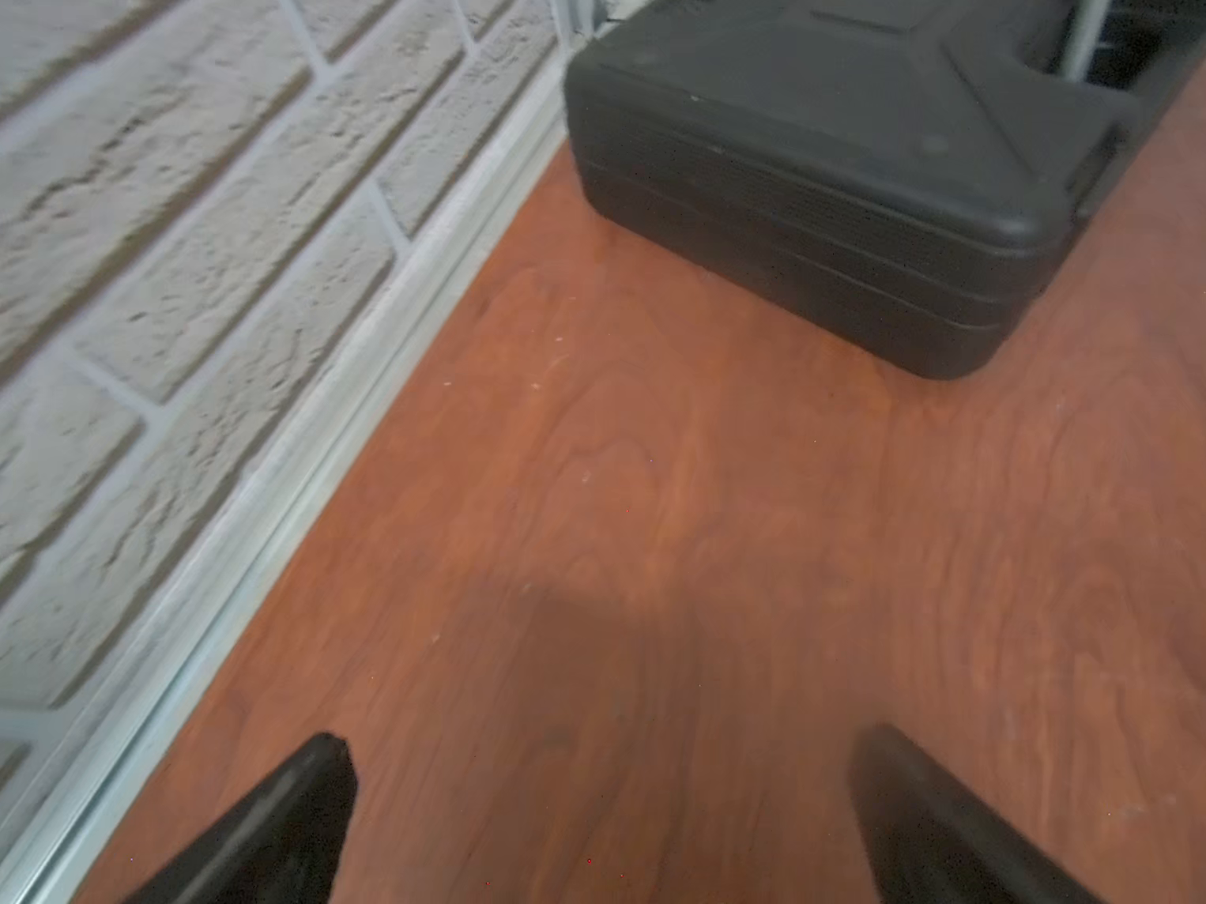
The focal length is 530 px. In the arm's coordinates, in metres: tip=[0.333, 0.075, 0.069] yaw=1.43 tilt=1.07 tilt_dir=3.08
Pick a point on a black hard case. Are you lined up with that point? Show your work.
Black hard case: at (827, 122)
Where the gripper would land if lowered vertically: (645, 769)
Offset right in the image ≈ 0.071 m
Offset up in the image ≈ 0.159 m
Image right, in the arm's axes = (cos(yaw), sin(yaw)) = (cos(1.43), sin(1.43)) = (0.140, 0.990)
Image up, in the arm's axes = (-sin(yaw), cos(yaw)) = (-0.990, 0.140)
Move = offset right × image right + offset up × image up = 0.071 × (0.140, 0.990) + 0.159 × (-0.990, 0.140) = (-0.147, 0.093) m
Target = tip + move = (0.333, 0.075) + (-0.147, 0.093) = (0.186, 0.168) m
Distance to move = √((-0.147)² + 0.093²) = 0.174 m
Lined up (within 0.02 m)? 0.174 ≥ 0.02, so no
